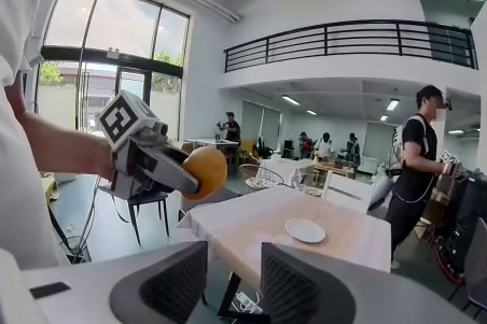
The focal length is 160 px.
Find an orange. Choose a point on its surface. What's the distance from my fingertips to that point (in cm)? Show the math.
Where the fingertips would meet: at (227, 242), depth: about 10.7 cm
Orange: at (207, 171), depth: about 22.5 cm
Ahead = object depth - fingertip depth = 22.5 - 10.7 = 11.8 cm
Right of the fingertips: about -3.5 cm
Down from the fingertips: about -4.4 cm
Total distance = sqrt(ahead^2 + right^2 + down^2) = sqrt(11.8^2 + (-3.5)^2 + (-4.4)^2) = 13.1 cm
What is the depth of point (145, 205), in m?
2.077
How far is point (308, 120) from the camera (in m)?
6.643
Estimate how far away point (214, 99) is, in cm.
479.9
